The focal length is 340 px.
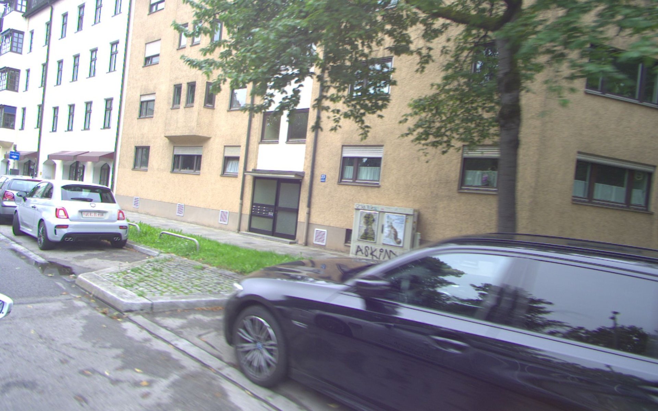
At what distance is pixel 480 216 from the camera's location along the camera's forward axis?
918 centimetres

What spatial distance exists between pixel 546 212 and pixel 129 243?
416 inches

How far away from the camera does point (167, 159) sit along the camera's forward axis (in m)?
17.2

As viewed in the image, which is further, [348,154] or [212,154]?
[212,154]

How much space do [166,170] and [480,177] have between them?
14752mm

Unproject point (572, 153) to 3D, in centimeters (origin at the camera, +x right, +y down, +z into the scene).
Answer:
(622, -152, 869)

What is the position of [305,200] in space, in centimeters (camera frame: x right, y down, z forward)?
(-92, -50, 1236)

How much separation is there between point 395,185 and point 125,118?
56.2 feet

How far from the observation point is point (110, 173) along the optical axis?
793 inches

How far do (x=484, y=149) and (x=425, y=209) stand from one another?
7.32 ft

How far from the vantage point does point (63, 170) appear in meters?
24.0

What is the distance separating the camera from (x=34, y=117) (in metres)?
27.6

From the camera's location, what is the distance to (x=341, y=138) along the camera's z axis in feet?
38.2

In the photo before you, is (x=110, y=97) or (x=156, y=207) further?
(x=110, y=97)

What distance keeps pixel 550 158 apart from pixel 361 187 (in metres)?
5.27

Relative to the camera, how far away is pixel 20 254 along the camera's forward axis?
830cm

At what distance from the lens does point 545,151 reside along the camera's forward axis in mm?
8518

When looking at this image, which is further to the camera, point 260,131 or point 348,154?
point 260,131

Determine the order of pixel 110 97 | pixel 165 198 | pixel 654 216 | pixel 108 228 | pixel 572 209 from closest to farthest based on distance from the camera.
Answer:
pixel 108 228
pixel 572 209
pixel 654 216
pixel 165 198
pixel 110 97

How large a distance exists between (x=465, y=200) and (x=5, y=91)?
38.7m

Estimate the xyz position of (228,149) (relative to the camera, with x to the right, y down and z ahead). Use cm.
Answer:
(-445, -276, 1481)

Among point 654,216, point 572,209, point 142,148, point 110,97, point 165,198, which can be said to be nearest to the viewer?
point 572,209

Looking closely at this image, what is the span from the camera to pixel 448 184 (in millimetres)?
9647
